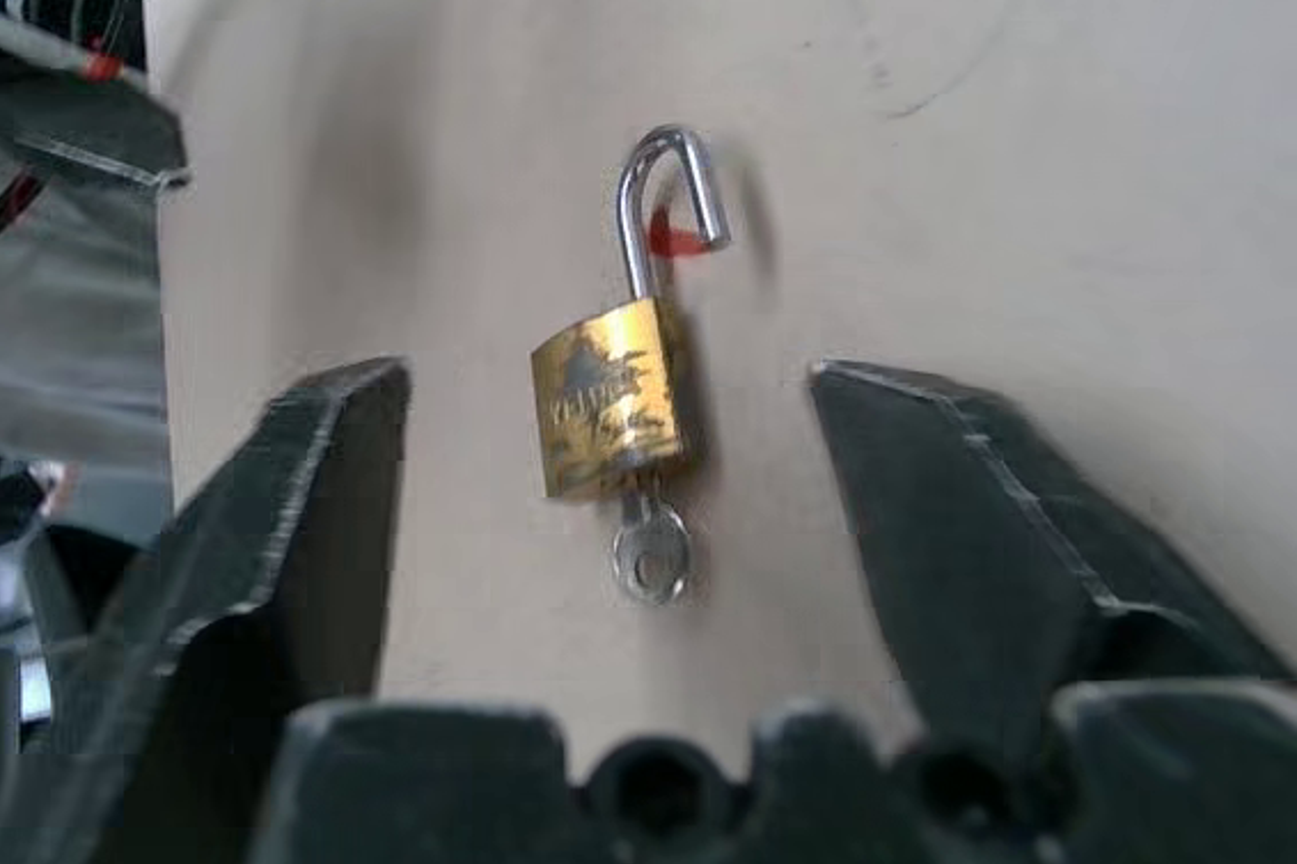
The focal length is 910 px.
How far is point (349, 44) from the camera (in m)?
0.230
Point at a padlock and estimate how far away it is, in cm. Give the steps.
Location: (606, 374)
Edge pixels: (598, 496), (659, 128)
Span in the image = √((659 - 598)² + (496 - 128)²) = 373 px
Physical span ≈ 5.4 cm
Distance = focal length × physical span / span in the image = 910 × 5.4 / 373 = 13.2 cm
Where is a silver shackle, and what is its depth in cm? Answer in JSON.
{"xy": [667, 138], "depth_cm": 12.8}
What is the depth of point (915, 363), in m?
0.106
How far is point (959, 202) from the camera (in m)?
0.105
